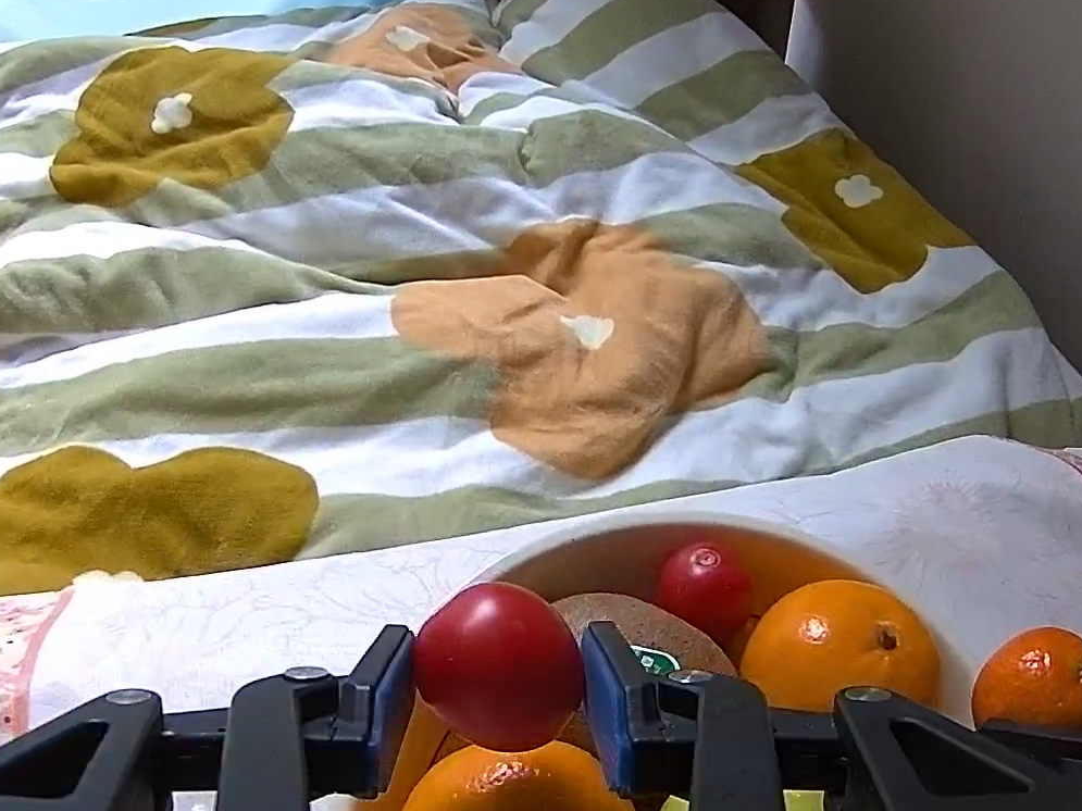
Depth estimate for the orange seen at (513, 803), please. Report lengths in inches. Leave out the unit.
6.7

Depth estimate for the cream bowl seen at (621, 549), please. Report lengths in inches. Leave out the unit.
9.4

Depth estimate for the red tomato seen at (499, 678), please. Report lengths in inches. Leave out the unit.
5.4

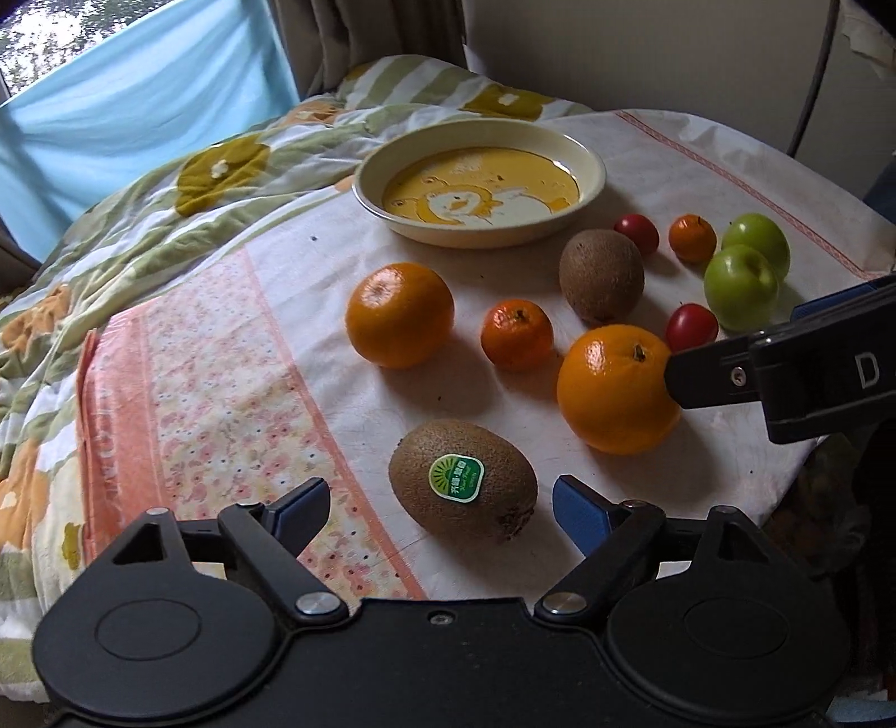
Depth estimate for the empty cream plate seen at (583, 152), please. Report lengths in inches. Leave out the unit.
11.8

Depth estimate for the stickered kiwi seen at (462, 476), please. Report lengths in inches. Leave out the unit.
6.1

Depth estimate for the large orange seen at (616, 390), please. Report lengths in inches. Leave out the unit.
6.4

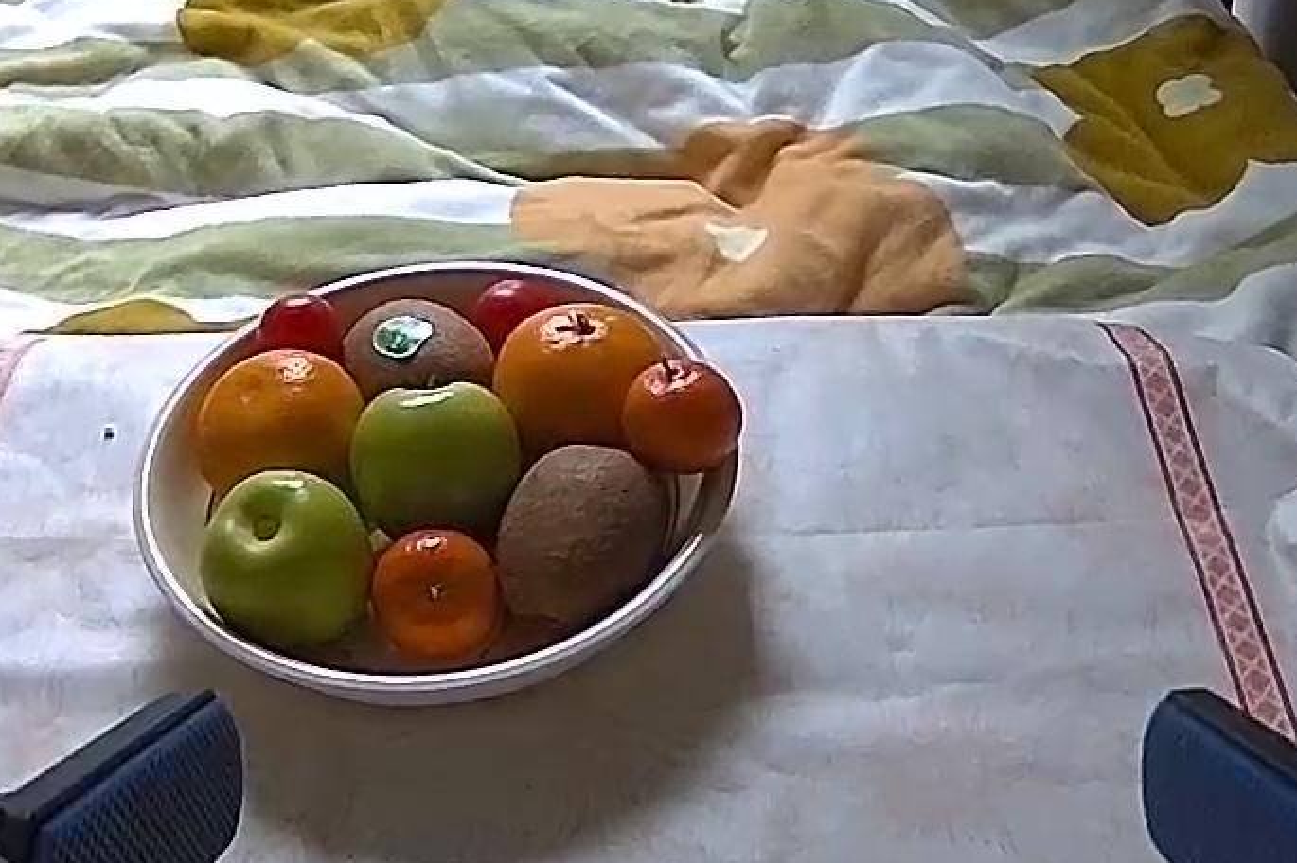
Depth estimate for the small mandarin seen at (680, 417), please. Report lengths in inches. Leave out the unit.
17.4

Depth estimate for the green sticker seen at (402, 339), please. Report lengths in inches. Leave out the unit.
19.1

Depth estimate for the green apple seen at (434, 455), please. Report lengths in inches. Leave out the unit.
17.3

